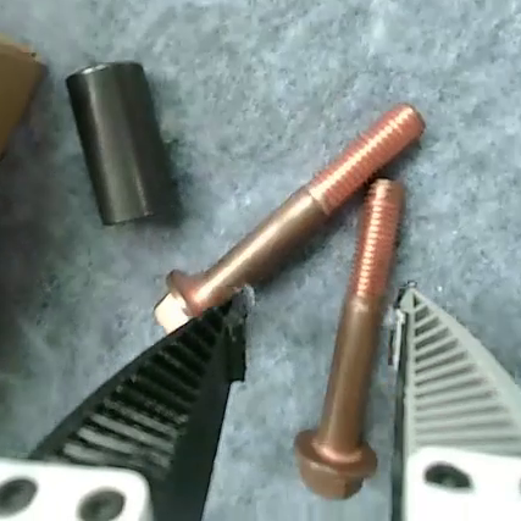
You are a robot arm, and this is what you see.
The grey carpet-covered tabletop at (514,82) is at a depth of 12.6 centimetres.
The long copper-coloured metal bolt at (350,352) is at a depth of 13.0 centimetres.
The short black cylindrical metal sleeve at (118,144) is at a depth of 12.2 centimetres.
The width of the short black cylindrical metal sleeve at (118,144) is 1.8 centimetres.
